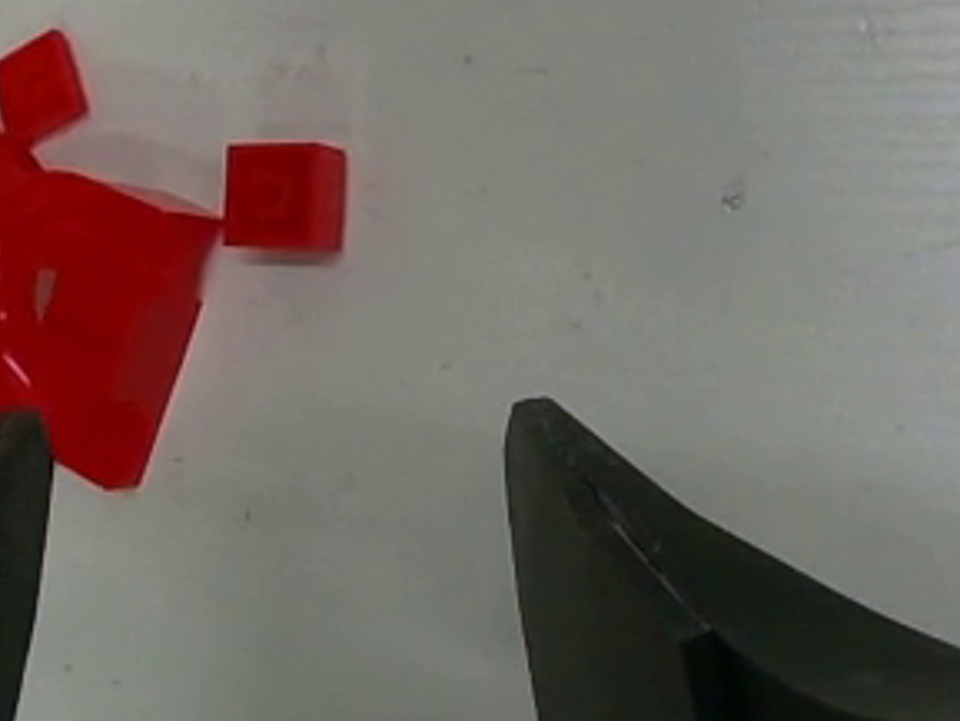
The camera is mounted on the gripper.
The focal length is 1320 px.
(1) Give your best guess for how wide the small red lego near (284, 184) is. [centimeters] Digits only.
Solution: 1.9
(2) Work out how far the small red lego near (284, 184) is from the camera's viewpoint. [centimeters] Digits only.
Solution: 20.5
